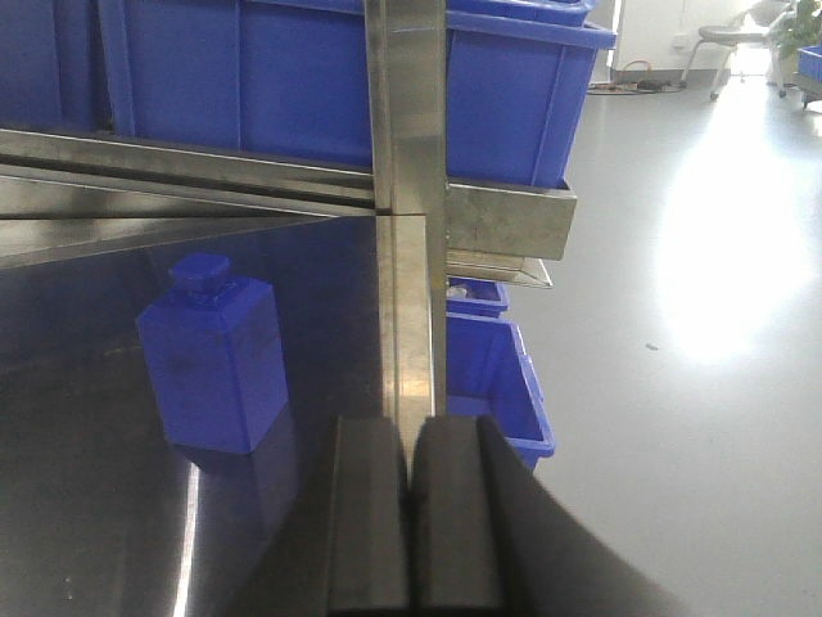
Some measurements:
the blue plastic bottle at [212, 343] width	5.8 centimetres
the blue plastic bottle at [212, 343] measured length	9.1 centimetres
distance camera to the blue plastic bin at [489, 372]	122.1 centimetres
